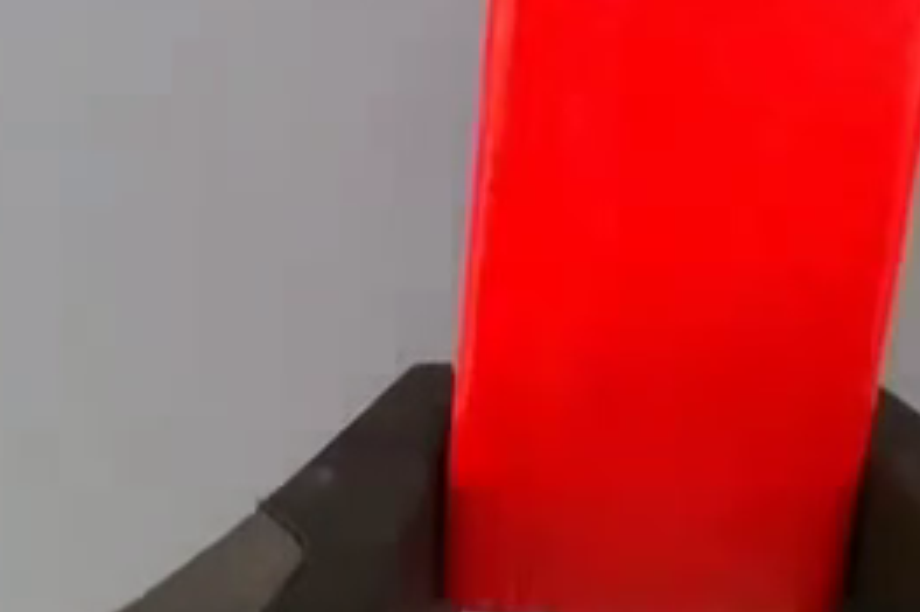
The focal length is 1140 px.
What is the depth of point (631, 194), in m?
0.078
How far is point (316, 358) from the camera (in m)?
0.176
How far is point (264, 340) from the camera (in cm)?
17.6
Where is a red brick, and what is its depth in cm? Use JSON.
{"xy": [708, 190], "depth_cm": 7.8}
